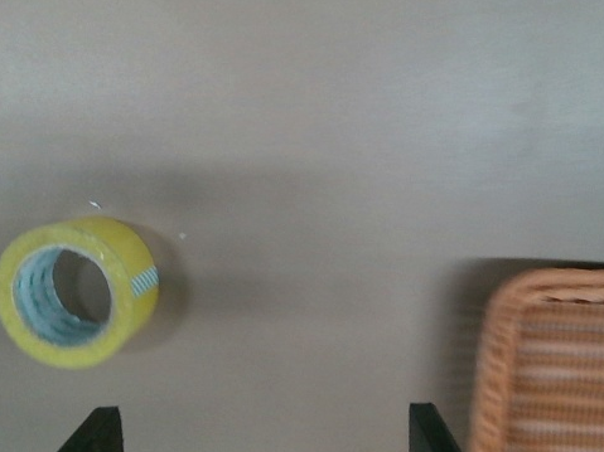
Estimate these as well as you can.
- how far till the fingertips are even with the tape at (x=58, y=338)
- 19.1 cm
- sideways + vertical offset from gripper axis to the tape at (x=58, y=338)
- 16.3 cm to the left, 3.7 cm down
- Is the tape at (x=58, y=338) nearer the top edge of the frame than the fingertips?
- yes
